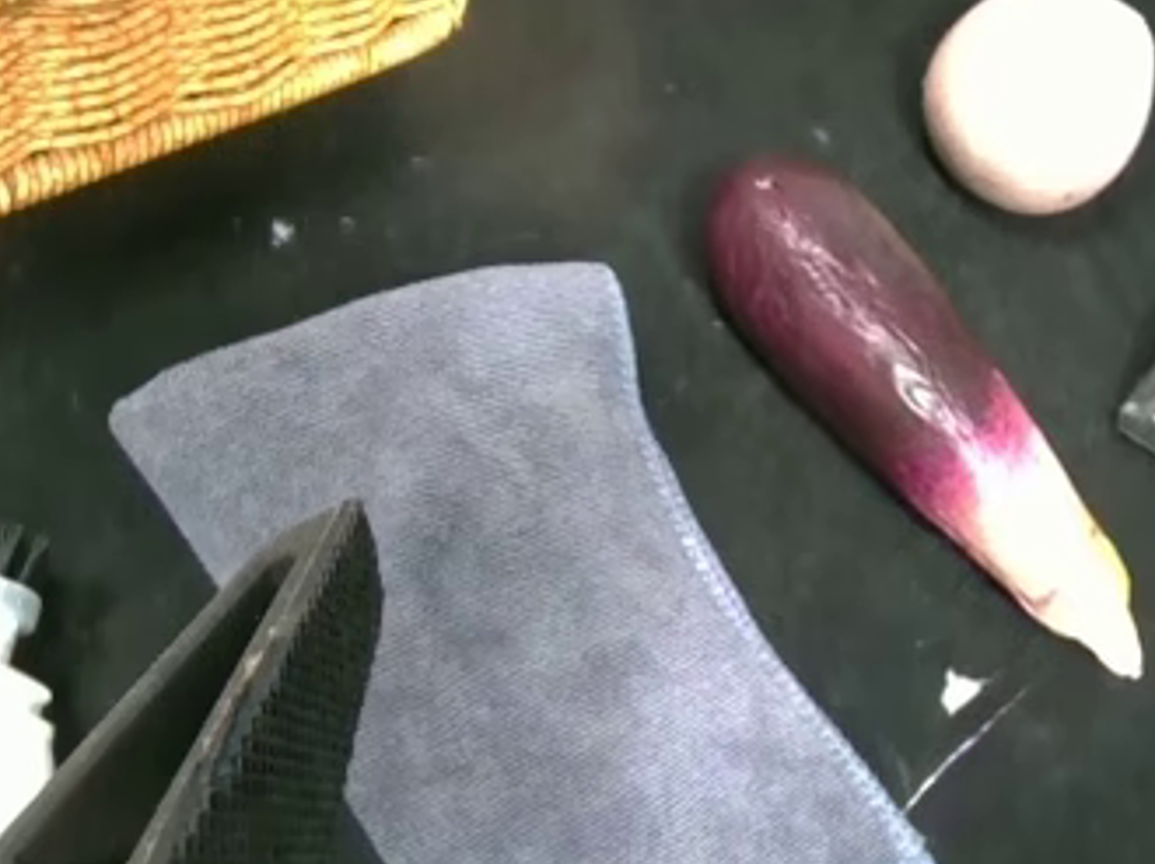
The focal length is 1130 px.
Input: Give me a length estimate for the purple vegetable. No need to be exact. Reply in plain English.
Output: The longest side of the purple vegetable is approximately 17 cm.
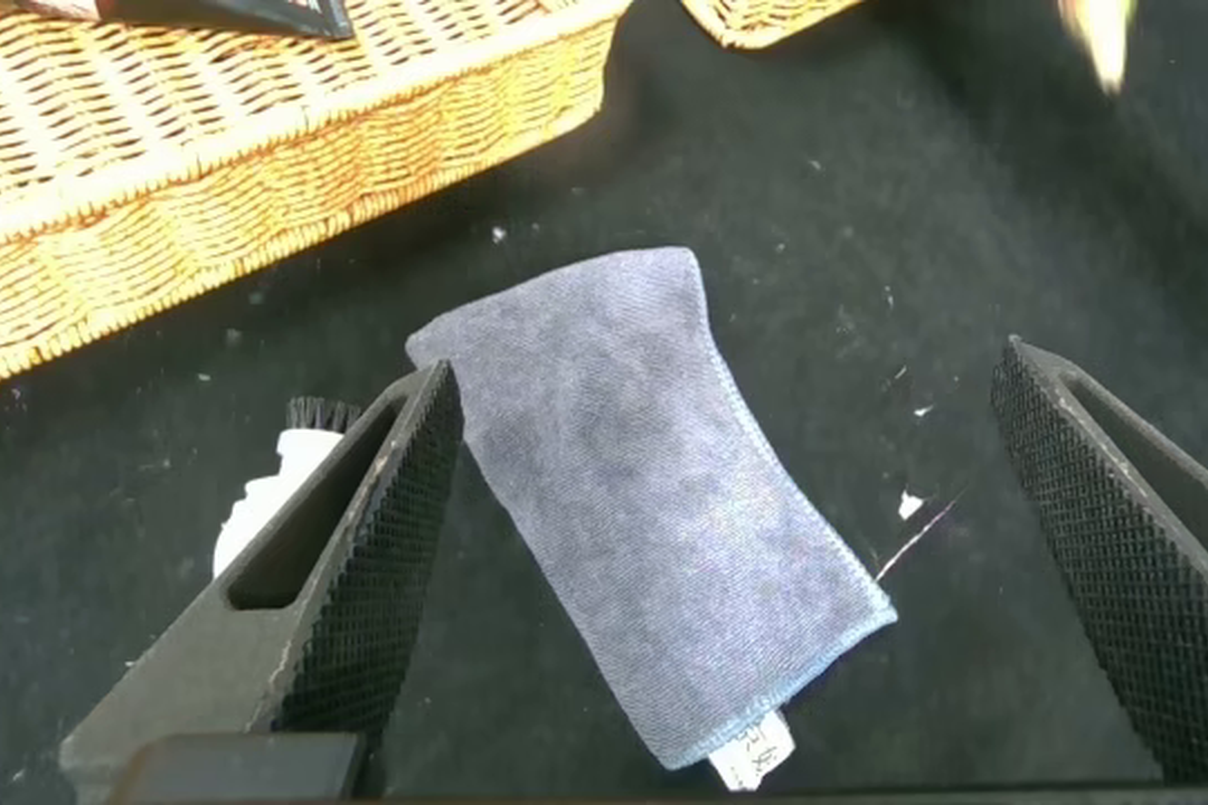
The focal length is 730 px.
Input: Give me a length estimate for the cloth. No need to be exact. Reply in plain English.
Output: The longest side of the cloth is approximately 17 cm.
